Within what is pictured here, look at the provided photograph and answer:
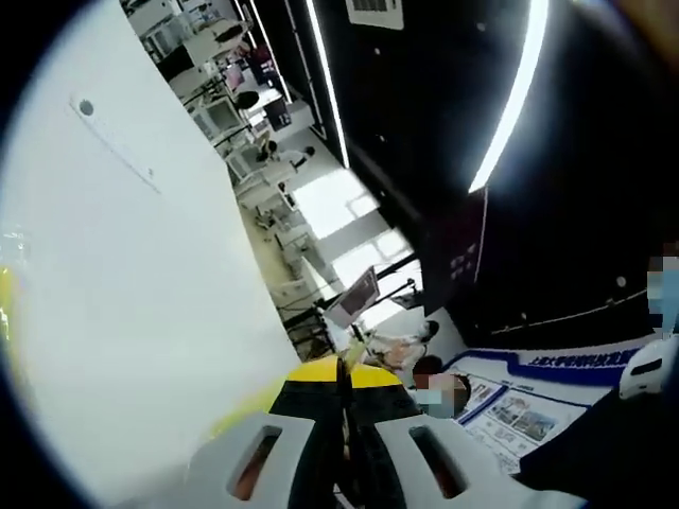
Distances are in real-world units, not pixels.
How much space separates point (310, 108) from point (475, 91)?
5134mm

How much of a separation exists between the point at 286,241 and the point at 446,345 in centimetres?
407.9

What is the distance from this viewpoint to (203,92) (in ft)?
6.619

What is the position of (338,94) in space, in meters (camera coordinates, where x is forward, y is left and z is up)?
(3.699, 0.093, 3.207)

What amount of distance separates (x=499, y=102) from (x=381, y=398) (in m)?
2.450

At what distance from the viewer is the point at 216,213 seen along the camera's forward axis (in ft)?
1.872

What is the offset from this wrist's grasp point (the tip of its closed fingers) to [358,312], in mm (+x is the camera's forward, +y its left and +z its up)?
(846, -66, -206)

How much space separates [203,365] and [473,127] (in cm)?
276.1

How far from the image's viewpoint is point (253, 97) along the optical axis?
172.2 cm

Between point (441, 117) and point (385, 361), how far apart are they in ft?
9.388

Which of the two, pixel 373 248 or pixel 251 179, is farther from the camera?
pixel 373 248

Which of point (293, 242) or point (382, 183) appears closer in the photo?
point (382, 183)

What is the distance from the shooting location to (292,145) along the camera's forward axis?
6.050 metres

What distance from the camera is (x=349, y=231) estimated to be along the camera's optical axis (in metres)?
5.156

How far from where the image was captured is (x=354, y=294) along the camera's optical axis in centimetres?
81.4

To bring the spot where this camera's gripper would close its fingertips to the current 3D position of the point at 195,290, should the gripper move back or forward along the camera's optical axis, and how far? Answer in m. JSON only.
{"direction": "forward", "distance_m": 0.195}

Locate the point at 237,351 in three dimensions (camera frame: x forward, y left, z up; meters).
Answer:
(0.339, 0.188, -0.172)

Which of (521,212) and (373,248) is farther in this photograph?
(373,248)

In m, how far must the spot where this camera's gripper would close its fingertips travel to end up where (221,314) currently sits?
0.328

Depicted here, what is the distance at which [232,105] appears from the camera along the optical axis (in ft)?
5.337

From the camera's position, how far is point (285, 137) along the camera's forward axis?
5820 millimetres

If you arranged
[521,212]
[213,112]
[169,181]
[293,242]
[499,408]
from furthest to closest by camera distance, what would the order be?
[293,242]
[521,212]
[213,112]
[499,408]
[169,181]

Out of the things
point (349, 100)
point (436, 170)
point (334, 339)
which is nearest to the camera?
point (334, 339)

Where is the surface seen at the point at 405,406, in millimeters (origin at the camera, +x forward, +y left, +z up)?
(61, -21, -51)

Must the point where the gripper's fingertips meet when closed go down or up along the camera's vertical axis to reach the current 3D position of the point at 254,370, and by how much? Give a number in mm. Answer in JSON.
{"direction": "down", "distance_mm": 164}

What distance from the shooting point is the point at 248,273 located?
0.607 metres

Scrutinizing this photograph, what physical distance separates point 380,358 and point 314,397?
89.84 inches
